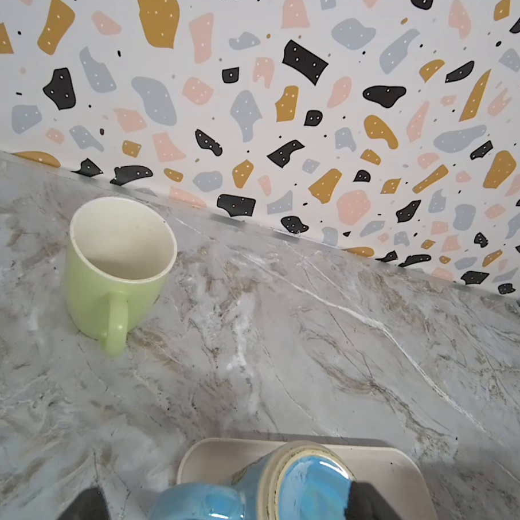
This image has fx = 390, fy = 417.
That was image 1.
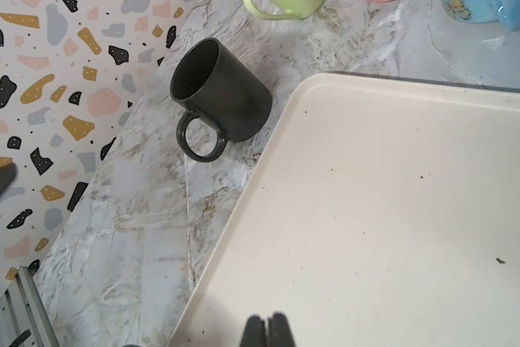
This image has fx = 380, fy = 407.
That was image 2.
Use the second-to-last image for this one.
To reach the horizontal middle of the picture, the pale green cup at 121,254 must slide right.
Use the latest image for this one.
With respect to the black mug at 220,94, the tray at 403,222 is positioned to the right in the frame.
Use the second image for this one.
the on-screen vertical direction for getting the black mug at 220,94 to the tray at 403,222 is down
